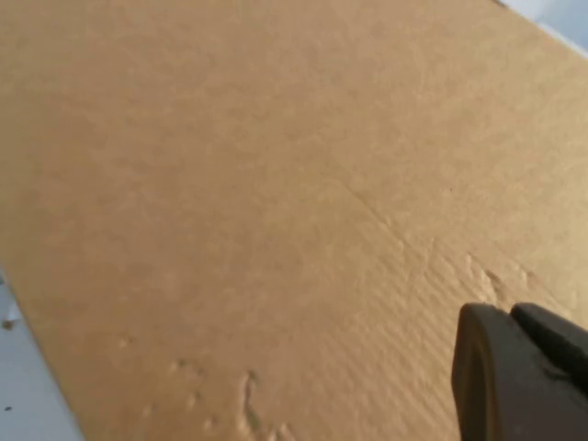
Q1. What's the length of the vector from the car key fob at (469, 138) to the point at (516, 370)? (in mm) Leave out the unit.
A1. No car key fob in this image.

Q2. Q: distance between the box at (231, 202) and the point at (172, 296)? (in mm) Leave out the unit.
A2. 44

